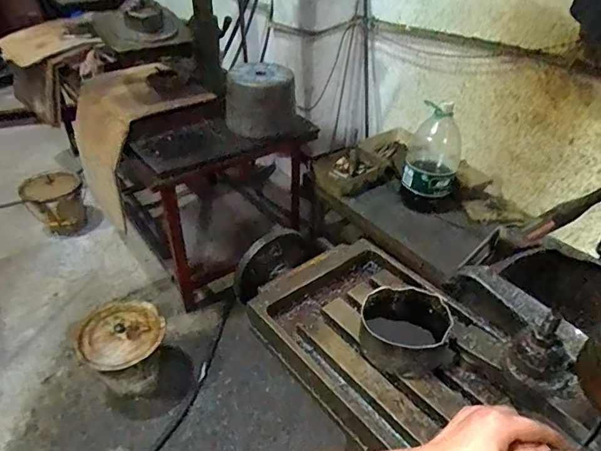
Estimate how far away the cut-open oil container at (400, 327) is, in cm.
57.3
